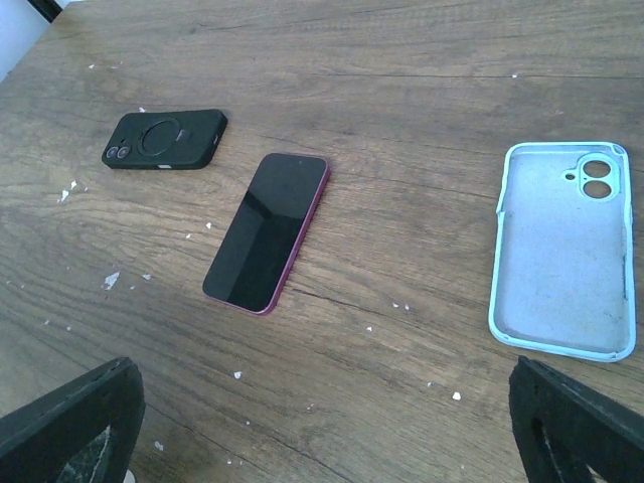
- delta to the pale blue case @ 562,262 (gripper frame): 155 mm right, 48 mm down and 155 mm forward
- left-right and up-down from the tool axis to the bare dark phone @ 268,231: 49 mm left and 63 mm down
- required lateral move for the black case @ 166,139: left
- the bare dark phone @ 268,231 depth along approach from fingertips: 235 mm
